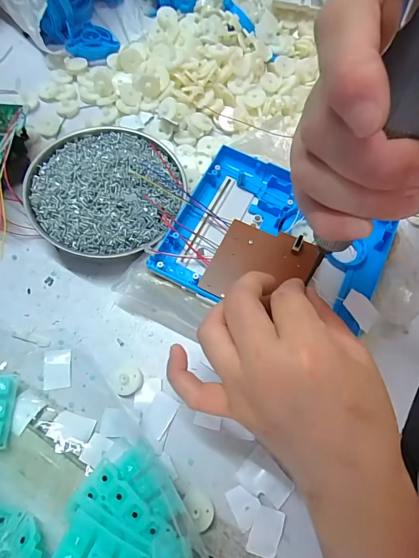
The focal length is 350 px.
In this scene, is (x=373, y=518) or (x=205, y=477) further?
(x=205, y=477)

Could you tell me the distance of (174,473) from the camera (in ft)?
0.823

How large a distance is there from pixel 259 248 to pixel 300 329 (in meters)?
0.113

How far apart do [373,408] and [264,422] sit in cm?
5.5

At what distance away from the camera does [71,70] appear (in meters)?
0.376

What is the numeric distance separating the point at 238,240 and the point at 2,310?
201 millimetres

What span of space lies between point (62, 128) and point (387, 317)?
1.171 ft

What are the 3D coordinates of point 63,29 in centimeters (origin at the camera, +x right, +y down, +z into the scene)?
(-16.3, -27.8, 39.0)

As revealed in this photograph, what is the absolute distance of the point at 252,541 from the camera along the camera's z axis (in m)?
0.236

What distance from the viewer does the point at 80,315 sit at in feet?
0.954

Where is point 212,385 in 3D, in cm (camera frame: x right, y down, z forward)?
(0.2, 6.4, 21.0)

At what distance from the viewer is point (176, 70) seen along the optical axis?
0.358 metres

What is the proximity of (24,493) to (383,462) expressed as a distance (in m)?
0.225

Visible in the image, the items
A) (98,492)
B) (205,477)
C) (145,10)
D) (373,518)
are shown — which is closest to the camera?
(373,518)

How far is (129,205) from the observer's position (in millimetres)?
299

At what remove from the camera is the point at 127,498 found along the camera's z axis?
0.212 meters

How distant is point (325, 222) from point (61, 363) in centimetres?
22.6

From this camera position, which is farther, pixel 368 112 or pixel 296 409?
pixel 296 409

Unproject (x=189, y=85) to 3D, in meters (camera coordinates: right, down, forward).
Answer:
(-0.021, -0.202, 0.364)

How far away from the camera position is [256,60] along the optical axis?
36.8 centimetres

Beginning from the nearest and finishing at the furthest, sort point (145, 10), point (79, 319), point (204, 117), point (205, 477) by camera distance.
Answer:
point (205, 477) < point (79, 319) < point (204, 117) < point (145, 10)

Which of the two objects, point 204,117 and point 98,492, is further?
point 204,117

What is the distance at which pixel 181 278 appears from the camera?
26.3 cm
